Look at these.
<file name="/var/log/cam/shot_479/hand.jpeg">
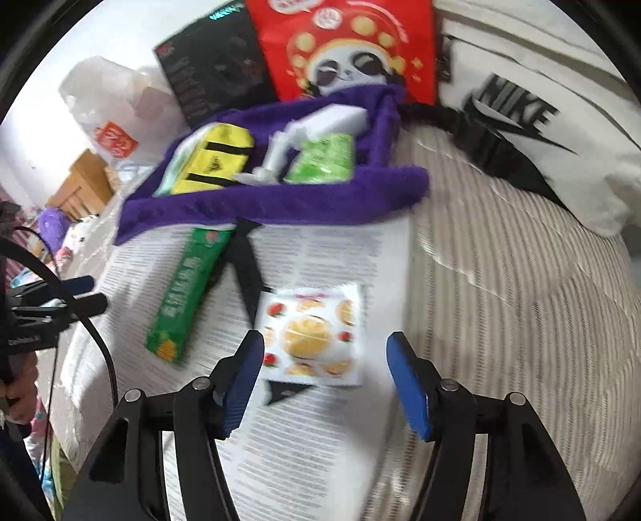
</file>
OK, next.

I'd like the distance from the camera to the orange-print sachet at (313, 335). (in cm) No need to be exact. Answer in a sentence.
The depth is 14 cm.
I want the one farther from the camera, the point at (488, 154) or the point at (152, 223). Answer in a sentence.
It would be the point at (152, 223).
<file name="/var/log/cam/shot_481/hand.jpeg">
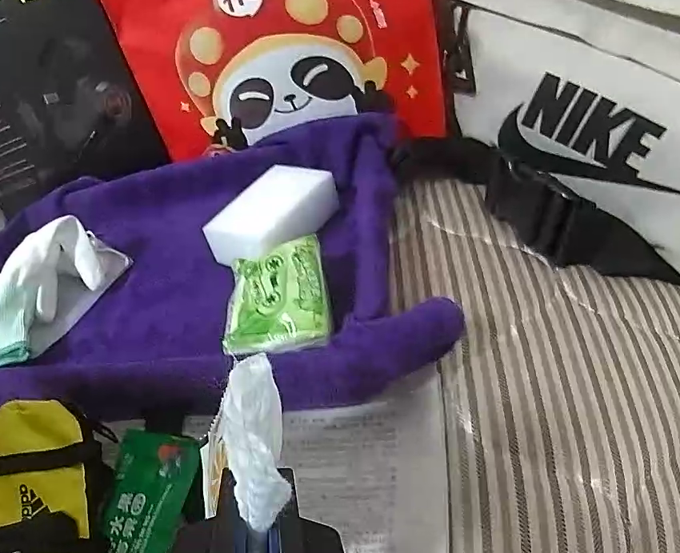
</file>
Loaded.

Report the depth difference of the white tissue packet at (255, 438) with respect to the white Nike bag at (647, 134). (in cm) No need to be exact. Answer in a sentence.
That's about -13 cm.
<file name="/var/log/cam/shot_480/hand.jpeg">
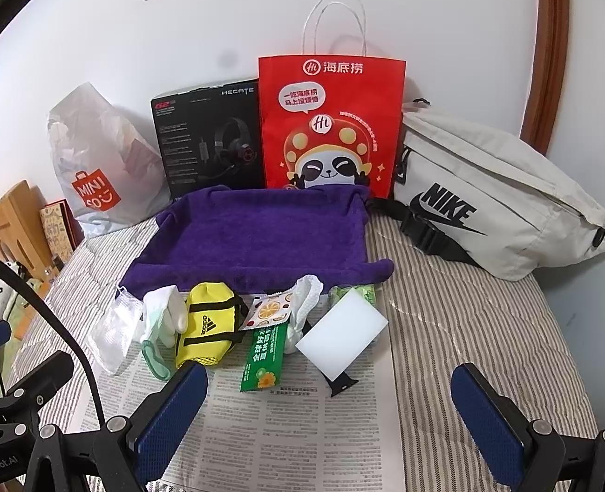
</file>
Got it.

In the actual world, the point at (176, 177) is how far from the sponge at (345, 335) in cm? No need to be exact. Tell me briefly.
Looks like 46 cm.
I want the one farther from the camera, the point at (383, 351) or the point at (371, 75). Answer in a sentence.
I think the point at (371, 75).
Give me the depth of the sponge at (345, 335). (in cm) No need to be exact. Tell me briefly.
Approximately 26 cm.
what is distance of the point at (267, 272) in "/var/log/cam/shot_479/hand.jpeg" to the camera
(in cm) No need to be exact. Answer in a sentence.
That's 18 cm.
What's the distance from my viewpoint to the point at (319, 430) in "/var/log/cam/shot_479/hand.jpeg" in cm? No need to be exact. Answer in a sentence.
That's 11 cm.
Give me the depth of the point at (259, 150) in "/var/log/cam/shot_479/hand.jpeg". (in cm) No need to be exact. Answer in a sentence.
I'd say 28 cm.
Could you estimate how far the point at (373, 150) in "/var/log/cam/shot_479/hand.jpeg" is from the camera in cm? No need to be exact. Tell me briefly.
About 18 cm from the camera.
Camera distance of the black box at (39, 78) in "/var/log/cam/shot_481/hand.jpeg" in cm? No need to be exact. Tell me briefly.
Maybe 34 cm.
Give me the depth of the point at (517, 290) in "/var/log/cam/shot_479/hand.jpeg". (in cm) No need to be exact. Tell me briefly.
Estimated at 13 cm.
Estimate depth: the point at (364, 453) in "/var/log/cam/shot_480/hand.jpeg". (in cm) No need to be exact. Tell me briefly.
Looks like 20 cm.
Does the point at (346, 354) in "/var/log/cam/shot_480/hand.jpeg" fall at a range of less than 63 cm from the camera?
Yes.
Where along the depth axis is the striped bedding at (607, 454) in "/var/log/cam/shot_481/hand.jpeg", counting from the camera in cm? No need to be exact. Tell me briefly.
Roughly 19 cm.
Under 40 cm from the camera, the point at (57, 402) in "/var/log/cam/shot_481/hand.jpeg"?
Yes.
